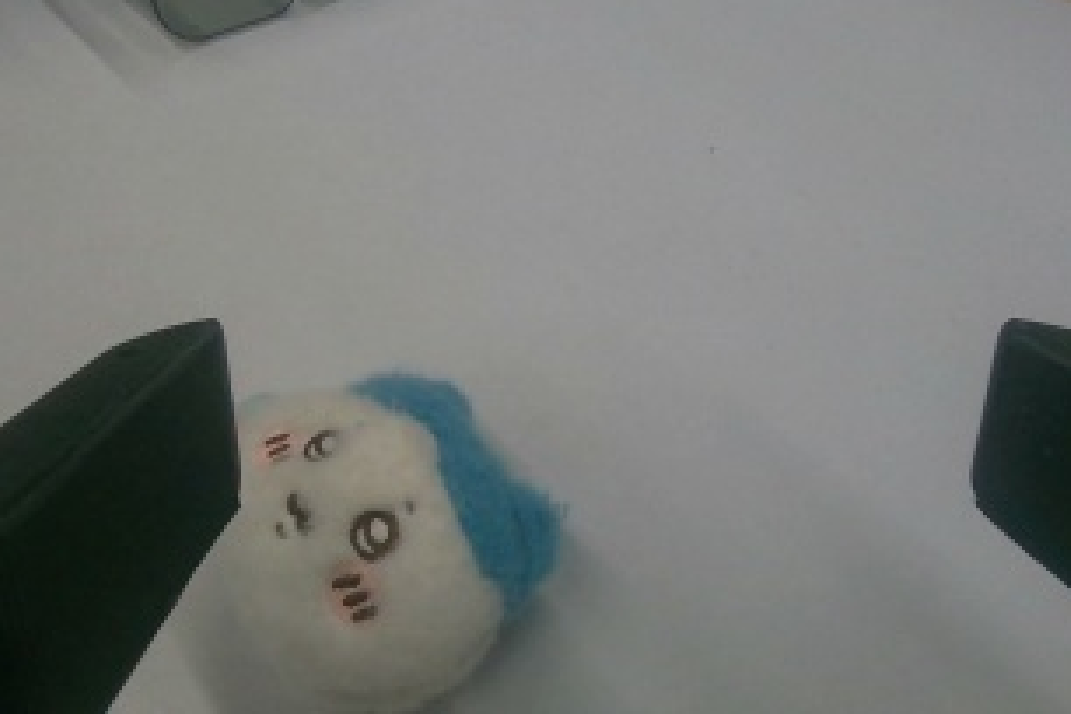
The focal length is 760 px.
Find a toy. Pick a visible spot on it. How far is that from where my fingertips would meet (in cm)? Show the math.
Where the fingertips would meet: pixel (577, 338), depth: about 11.2 cm
Toy: pixel (390, 544), depth: about 12.3 cm
Forward = object depth - fingertip depth = 12.3 - 11.2 = 1.1 cm
Right of the fingertips: about -2.9 cm
Down from the fingertips: about 3.4 cm
Straight-line distance = sqrt(forward^2 + right^2 + down^2) = sqrt(1.1^2 + (-2.9)^2 + 3.4^2) = 4.6 cm
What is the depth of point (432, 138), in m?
0.261
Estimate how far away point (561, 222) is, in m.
0.230
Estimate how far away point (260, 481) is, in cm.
13.2
